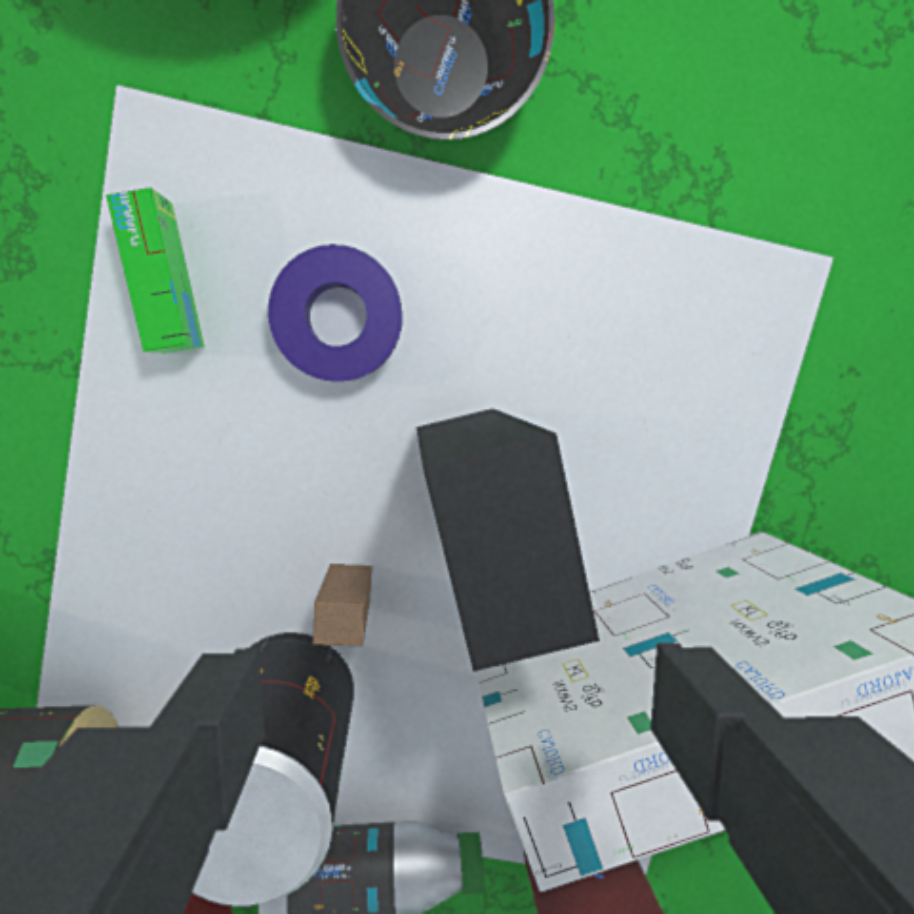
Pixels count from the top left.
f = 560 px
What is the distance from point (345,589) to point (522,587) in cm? 12.8
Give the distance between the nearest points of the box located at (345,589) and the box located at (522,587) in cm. 4.4
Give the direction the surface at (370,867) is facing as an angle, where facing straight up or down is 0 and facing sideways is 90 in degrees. 46
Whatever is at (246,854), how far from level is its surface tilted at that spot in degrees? 0
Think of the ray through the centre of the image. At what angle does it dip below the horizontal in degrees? 80
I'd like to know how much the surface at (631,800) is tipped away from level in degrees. 0
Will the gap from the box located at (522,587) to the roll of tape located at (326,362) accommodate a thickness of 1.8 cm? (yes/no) Yes.
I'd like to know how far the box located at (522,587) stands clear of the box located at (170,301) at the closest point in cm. 12.3
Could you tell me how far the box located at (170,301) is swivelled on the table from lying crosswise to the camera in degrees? 81
